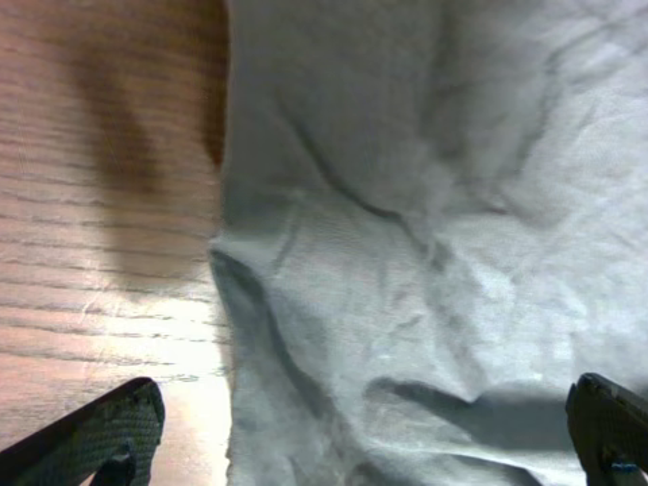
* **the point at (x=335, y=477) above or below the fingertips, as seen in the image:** below
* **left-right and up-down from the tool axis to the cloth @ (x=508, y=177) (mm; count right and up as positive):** +54, +22
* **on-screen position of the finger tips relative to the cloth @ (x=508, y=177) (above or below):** below
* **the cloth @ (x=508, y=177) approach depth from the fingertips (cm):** 9
